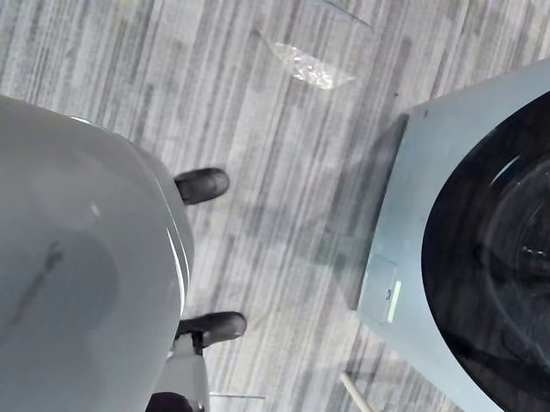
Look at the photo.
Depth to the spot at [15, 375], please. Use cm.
6.3 centimetres

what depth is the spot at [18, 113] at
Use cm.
9.2 centimetres

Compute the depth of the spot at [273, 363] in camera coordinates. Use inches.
25.2 inches

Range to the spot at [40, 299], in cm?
7.3 centimetres

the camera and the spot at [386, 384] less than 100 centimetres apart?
yes

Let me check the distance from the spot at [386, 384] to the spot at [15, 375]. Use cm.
87.6 centimetres

